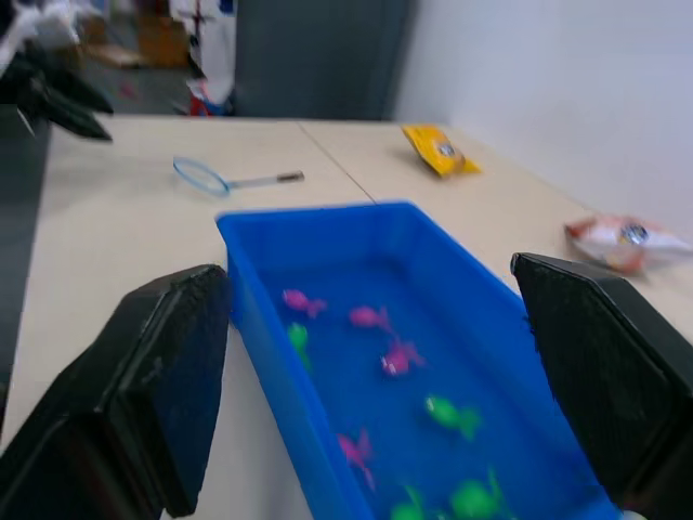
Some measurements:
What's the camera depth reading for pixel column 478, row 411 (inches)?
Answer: 11.9
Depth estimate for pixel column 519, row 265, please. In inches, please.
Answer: 3.9
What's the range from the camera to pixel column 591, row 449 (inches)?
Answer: 2.8
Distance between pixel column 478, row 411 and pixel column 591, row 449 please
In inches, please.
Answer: 9.8
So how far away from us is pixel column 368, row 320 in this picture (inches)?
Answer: 14.3
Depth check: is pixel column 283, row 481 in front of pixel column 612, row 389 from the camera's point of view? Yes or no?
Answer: no
